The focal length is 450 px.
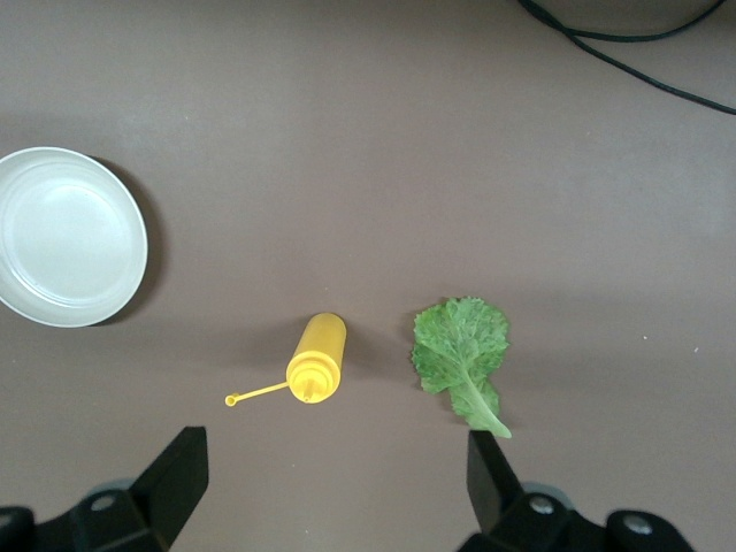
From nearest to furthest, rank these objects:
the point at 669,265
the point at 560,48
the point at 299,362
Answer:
1. the point at 299,362
2. the point at 560,48
3. the point at 669,265

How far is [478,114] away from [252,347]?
0.369 m

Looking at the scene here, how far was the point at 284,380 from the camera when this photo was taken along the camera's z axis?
53.5cm

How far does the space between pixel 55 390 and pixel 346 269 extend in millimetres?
393

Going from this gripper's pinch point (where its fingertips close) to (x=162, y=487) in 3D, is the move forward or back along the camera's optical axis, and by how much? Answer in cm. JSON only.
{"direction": "back", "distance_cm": 4.7}

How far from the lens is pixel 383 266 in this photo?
0.509m

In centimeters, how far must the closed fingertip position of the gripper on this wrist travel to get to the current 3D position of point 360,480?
43.7

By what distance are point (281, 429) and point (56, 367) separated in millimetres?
285

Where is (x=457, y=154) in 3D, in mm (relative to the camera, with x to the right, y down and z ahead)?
(95, -135, 487)

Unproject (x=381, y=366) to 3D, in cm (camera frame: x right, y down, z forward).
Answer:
(1.2, 10.5, 53.0)

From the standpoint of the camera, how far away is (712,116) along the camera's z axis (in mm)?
475

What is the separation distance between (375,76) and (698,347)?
485mm

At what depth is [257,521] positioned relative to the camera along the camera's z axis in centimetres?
56.9

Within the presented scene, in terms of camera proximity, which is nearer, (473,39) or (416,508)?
(473,39)

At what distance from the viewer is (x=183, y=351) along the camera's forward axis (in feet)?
1.747

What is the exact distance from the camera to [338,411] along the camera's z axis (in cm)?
54.0

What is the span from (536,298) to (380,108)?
27.7 centimetres

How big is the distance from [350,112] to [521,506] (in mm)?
447

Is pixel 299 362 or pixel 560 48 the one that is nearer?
pixel 299 362

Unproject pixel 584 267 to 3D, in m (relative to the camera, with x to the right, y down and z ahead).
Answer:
(0.244, -0.012, 0.505)

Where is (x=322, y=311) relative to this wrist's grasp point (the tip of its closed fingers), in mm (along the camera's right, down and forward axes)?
(-45, -21, 355)

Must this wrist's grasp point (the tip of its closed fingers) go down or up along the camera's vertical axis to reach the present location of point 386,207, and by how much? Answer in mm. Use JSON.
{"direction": "up", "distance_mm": 138}

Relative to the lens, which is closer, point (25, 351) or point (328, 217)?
point (328, 217)

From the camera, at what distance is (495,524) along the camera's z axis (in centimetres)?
10.8

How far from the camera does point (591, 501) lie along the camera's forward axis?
1.816 feet

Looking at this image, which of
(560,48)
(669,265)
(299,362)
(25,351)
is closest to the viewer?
(299,362)

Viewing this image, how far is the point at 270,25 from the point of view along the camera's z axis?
469mm
